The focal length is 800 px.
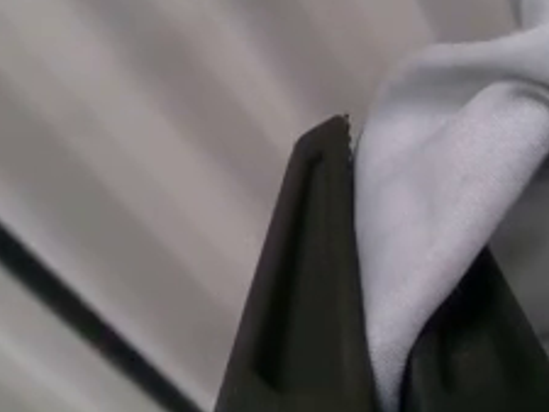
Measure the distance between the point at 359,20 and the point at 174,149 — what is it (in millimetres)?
325

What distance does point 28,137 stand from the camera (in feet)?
3.604

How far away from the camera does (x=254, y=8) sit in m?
1.044

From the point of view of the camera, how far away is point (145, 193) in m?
1.183

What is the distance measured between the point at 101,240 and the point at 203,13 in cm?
39.2

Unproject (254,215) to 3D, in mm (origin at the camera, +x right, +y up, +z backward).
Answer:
(-31, -14, -1223)

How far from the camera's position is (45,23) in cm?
100.7

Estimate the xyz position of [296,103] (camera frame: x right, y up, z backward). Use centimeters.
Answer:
(3.1, 14.9, -112.9)

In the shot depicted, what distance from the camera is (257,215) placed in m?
1.223

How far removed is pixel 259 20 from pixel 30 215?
44.2 centimetres

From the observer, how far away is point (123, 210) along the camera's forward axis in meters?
1.198

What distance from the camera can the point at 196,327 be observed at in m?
1.327

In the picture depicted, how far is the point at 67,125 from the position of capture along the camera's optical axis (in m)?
1.099

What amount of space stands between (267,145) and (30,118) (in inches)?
13.29

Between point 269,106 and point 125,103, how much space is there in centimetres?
20.4

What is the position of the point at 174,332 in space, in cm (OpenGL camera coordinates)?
(-16.7, -20.9, -131.6)

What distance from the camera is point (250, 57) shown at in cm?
108.3
